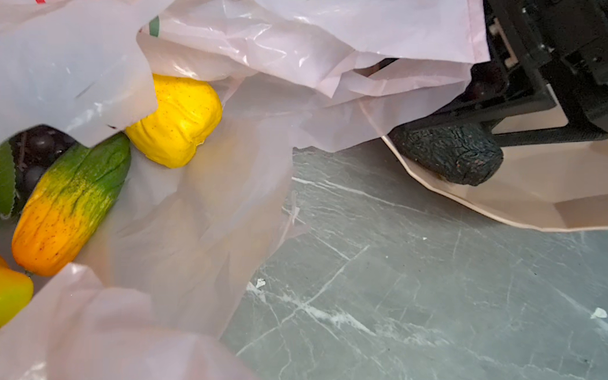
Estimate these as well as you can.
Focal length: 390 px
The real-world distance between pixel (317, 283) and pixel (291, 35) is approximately 16.3 cm.
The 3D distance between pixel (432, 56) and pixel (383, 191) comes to 13.7 cm.
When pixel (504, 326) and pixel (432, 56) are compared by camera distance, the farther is pixel (504, 326).
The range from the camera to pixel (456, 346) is 29.8 cm.
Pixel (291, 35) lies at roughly 22.9 cm from the camera.
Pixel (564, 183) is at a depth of 36.5 cm.
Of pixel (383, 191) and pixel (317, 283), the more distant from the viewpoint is pixel (383, 191).
